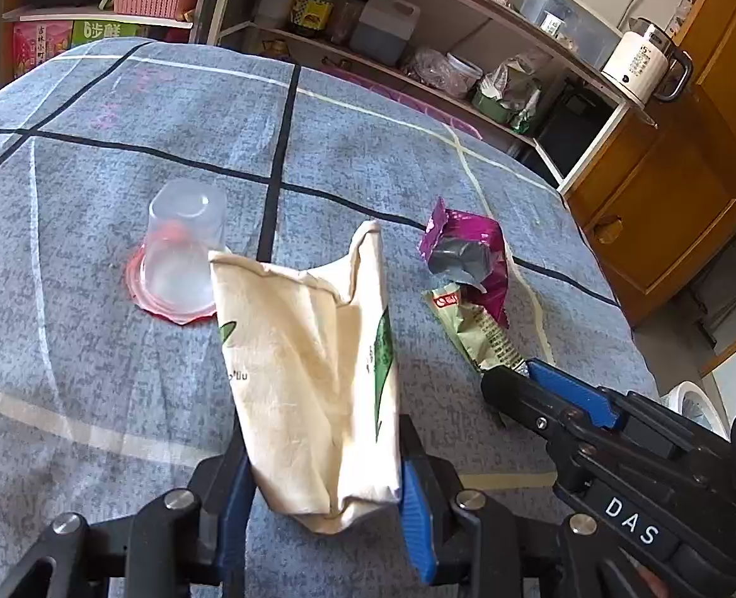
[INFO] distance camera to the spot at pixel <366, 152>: 27.4 centimeters.
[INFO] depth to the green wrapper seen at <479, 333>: 17.7 centimeters.
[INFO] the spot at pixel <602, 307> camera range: 29.1 centimeters.
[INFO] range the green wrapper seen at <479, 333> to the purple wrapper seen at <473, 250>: 3.9 centimeters.
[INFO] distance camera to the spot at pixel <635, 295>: 133.7 centimeters.
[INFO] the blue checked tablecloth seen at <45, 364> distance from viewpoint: 9.4 centimeters.
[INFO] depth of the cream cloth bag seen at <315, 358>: 10.4 centimeters.
